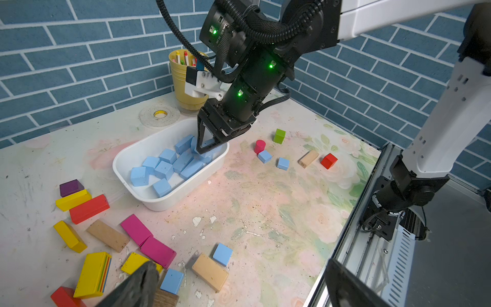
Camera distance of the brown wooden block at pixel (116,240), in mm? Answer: 318
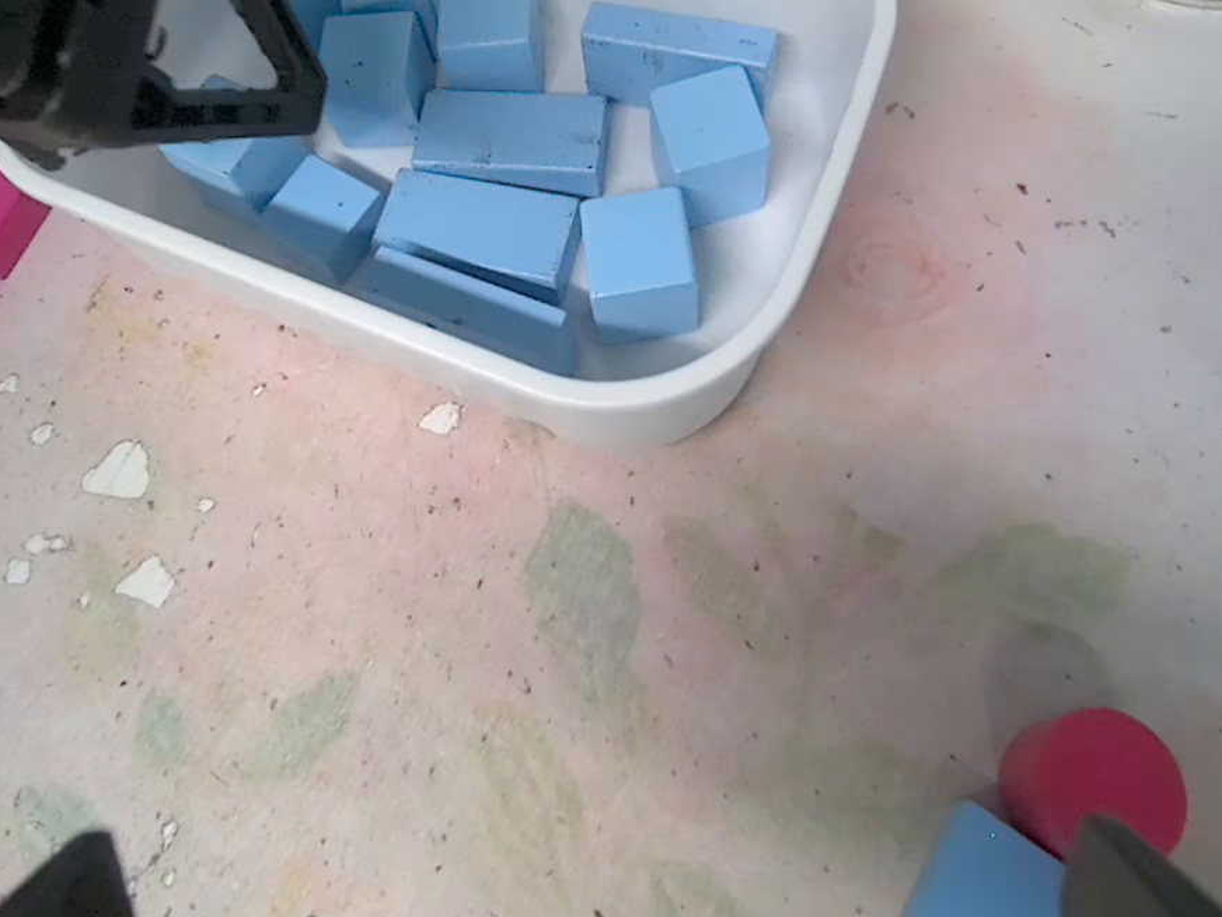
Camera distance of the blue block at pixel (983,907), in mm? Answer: 209
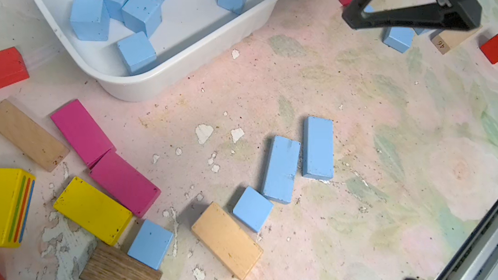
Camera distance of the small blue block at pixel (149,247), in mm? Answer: 261
